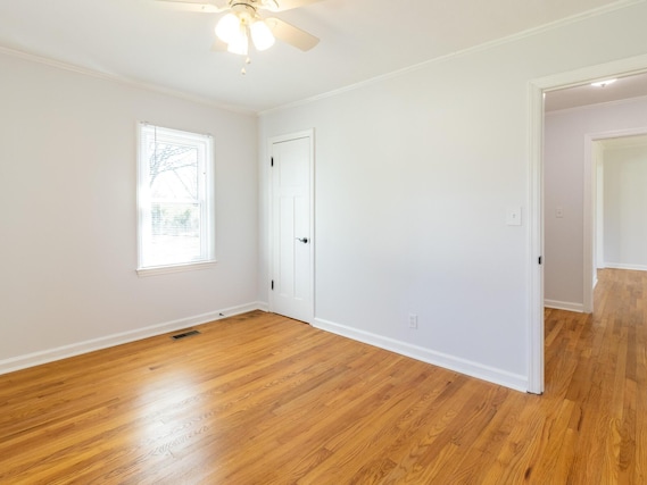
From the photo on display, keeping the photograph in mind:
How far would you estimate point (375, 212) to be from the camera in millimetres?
3297

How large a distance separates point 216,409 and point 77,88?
114 inches

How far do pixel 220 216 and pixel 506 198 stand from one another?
2.99 metres

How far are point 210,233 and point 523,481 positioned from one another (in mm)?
3490

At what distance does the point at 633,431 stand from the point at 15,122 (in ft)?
15.4

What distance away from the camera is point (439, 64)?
282 cm

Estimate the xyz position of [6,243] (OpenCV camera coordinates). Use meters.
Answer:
(-2.48, 0.01, 2.68)

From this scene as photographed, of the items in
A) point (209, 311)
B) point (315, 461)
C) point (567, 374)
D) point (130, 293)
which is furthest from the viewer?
point (209, 311)

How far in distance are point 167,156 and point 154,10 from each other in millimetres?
1720

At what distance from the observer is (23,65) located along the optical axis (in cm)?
269

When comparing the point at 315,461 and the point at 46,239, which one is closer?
the point at 315,461

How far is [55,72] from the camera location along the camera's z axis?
2.84 m

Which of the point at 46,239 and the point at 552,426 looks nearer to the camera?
the point at 552,426

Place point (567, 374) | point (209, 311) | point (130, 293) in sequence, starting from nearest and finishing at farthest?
point (567, 374) < point (130, 293) < point (209, 311)

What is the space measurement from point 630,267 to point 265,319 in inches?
299

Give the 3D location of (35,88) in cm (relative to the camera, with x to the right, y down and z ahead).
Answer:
(-232, -125, 276)

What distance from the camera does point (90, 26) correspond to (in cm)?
230

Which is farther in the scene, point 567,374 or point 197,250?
point 197,250

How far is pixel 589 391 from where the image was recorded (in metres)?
2.45

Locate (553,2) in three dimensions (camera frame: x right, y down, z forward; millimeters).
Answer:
(1355, -1417, 2072)

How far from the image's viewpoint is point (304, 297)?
4.02 metres

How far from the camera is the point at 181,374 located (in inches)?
106

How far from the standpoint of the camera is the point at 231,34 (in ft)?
6.10
